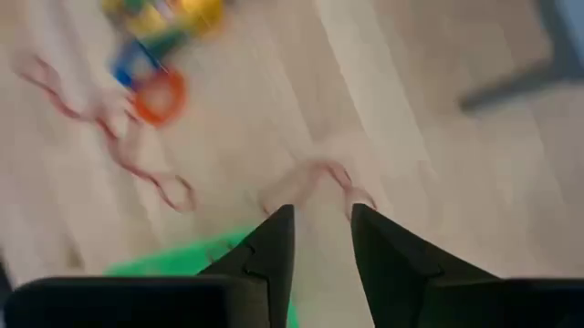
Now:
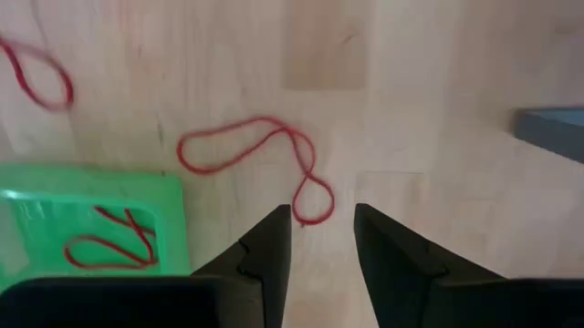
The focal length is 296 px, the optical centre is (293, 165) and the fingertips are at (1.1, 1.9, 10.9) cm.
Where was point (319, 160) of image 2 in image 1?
[352, 177]
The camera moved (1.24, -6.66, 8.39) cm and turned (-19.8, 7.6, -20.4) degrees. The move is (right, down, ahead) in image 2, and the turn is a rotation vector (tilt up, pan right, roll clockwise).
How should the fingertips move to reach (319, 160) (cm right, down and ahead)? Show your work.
Match in image 1: (352, 177)
Lens distortion: small
Without the rotation = (352, 177) rotated by (19.8, -7.6, 20.4) degrees = (324, 88)
Parallax in y = 88 − 160 = -72 px
Pixels from centre = 88 − 165 = -77 px
Depth = (focal length × move down − pixels from centre × move ahead) / parallax = (296 × (-6.66) − (-77) × 8.39) / (-72) = (-1971.36 − (-646.03)) / (-72) = -1325.33 / (-72) = 18.4 cm
Right of the camera = (x − centre x) × depth / focal length = (319 − 293) × 18.4 / 296 = 1.6 cm
Down from the camera = (y − centre y) × depth / focal length = (160 − 165) × 18.4 / 296 = -0.3 cm
Offset = (right, down, depth) − fingertips = (1.6, -0.3, 18.4) − (1.1, 1.9, 10.9) = (0.5, -2.2, 7.5) cm
Would closing now pinch that exact spot? no
